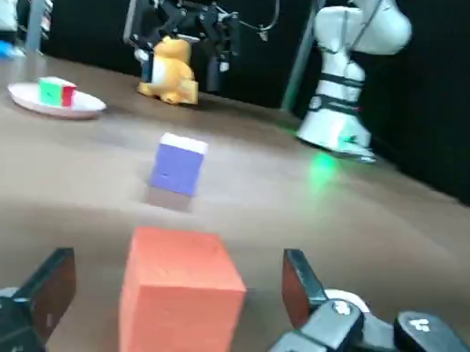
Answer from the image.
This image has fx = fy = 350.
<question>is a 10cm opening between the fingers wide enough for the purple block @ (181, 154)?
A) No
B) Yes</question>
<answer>B</answer>
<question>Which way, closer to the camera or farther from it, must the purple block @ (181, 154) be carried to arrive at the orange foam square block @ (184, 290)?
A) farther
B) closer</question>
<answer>B</answer>
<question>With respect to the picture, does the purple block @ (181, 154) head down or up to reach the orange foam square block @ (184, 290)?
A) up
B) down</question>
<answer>B</answer>
